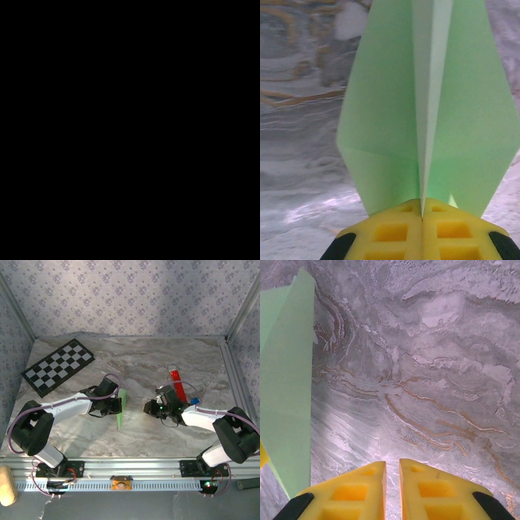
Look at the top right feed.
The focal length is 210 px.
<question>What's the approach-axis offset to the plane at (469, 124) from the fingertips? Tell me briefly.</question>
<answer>About 2.0 cm, forward only.</answer>
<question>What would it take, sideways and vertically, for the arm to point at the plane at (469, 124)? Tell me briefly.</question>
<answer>About 2.2 cm right and 3.2 cm up.</answer>
